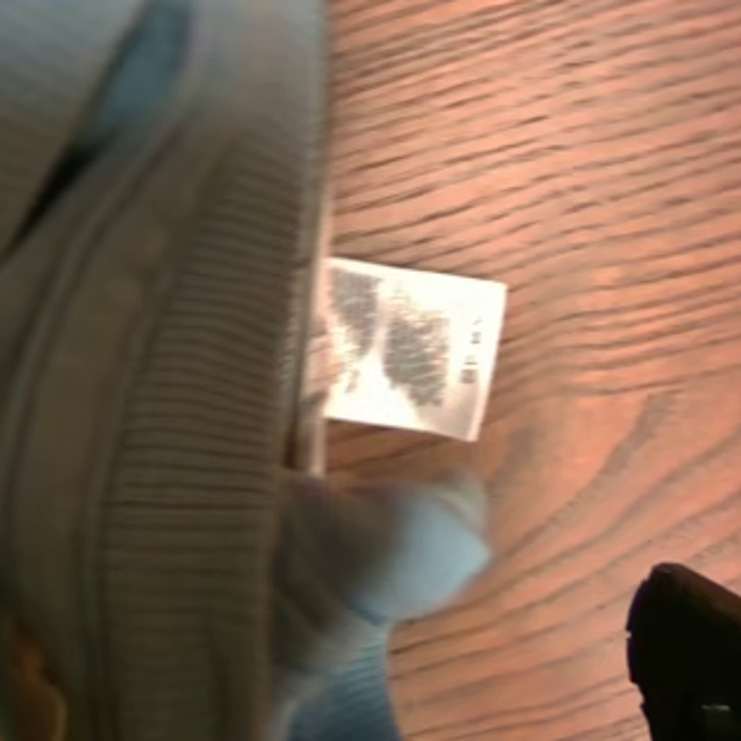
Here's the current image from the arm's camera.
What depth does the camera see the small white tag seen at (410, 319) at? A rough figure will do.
6 inches
